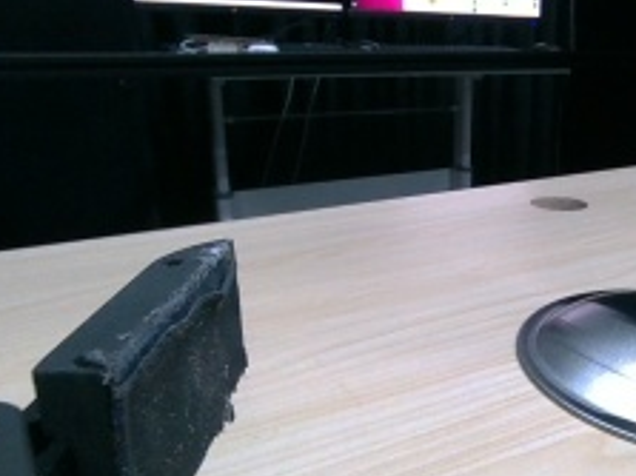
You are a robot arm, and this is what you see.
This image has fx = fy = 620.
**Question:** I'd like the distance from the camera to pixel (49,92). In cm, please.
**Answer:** Approximately 141.7 cm

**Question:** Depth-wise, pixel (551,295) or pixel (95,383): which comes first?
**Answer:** Pixel (95,383)

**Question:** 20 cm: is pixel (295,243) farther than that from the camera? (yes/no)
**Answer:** Yes

